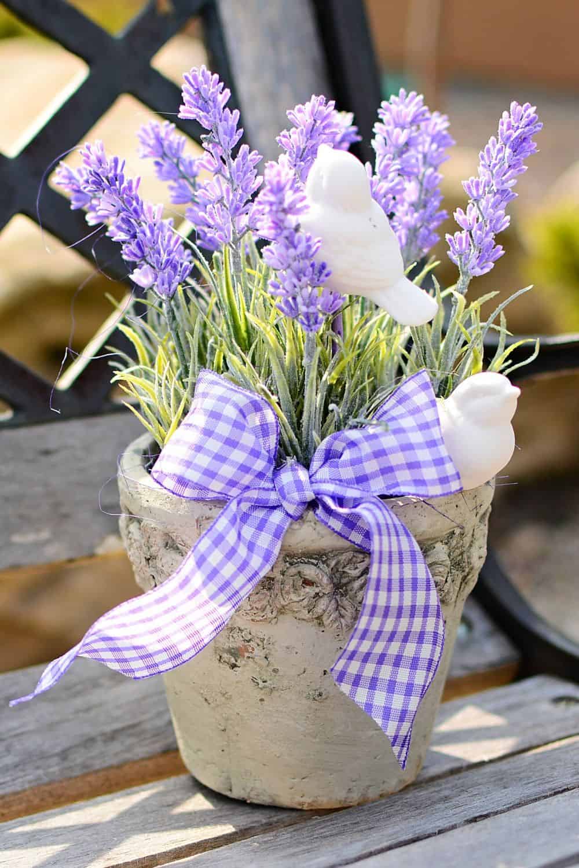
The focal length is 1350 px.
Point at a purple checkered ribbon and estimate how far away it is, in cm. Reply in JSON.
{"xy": [262, 523], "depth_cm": 44.0}
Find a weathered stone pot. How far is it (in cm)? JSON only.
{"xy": [293, 649], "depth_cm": 46.2}
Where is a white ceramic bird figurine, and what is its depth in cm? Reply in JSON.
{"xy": [358, 239], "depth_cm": 43.5}
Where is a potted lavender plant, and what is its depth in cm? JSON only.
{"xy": [302, 437], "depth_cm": 46.6}
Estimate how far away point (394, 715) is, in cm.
44.1
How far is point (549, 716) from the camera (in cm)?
57.3
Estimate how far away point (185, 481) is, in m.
0.44
